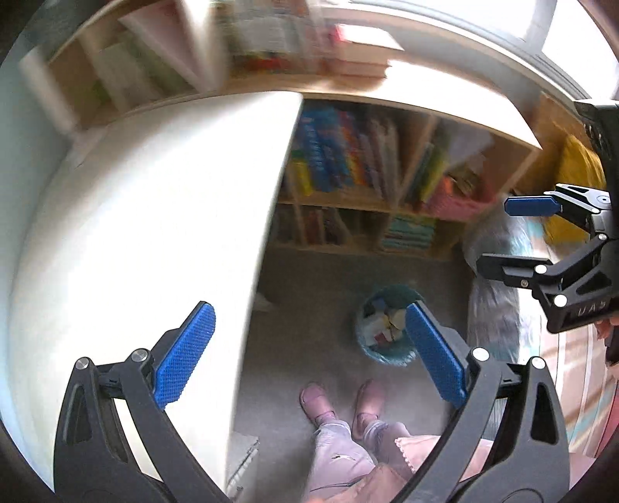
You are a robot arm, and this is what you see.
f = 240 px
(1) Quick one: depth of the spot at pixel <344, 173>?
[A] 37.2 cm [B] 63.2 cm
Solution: [B] 63.2 cm
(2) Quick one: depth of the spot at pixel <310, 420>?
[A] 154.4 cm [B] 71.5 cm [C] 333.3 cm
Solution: [B] 71.5 cm
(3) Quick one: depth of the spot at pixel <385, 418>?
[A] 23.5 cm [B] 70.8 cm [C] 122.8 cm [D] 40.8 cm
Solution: [B] 70.8 cm
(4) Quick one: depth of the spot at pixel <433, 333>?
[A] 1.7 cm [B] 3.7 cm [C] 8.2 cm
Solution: [C] 8.2 cm
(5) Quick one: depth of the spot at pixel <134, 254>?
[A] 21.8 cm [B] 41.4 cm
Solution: [A] 21.8 cm
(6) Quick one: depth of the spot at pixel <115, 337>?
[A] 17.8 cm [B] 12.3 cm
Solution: [A] 17.8 cm
